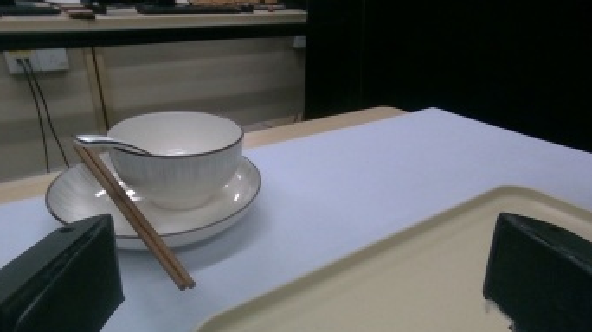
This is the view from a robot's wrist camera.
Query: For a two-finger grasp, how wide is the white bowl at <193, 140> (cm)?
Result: About 10 cm
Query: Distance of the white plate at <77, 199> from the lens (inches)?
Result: About 13 in
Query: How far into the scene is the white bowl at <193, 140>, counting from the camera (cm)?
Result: About 37 cm
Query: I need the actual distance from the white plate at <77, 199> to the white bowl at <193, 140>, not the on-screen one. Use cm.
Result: About 12 cm
